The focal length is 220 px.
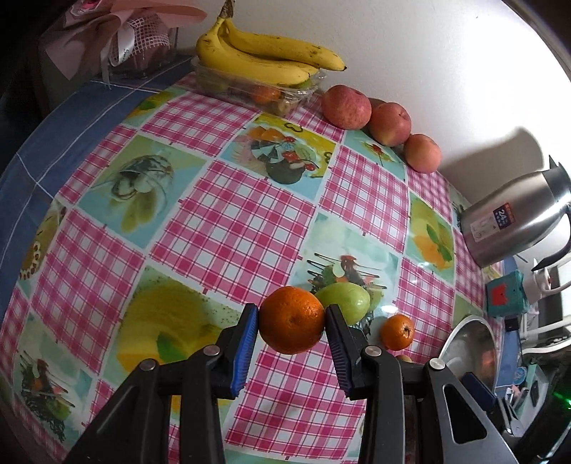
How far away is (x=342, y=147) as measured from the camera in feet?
0.925

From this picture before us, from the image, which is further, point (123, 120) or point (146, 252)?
point (123, 120)

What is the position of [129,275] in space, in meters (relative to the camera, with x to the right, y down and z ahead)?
(-0.140, 0.021, 0.154)

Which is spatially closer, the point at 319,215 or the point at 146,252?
the point at 146,252

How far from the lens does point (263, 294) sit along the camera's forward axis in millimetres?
187

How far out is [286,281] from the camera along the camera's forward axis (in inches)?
7.75

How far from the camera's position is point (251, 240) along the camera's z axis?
0.199m

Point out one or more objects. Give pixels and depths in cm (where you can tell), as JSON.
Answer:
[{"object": "tablecloth", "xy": [228, 228], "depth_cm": 19.7}, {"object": "bananas", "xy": [263, 62]}, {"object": "smooth green apple", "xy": [344, 302]}]

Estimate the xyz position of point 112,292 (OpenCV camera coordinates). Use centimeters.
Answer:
(-15.6, 3.7, 14.4)

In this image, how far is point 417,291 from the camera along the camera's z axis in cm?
23.8

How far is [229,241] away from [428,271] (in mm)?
255

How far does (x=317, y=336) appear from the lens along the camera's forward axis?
0.110 m

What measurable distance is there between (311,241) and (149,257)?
15.5 cm

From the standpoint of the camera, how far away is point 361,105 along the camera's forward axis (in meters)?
0.258

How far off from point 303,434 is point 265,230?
0.200 m

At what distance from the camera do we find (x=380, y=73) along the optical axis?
0.841 feet

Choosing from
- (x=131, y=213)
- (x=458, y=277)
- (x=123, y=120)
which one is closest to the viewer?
(x=131, y=213)

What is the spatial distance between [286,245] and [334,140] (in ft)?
0.607
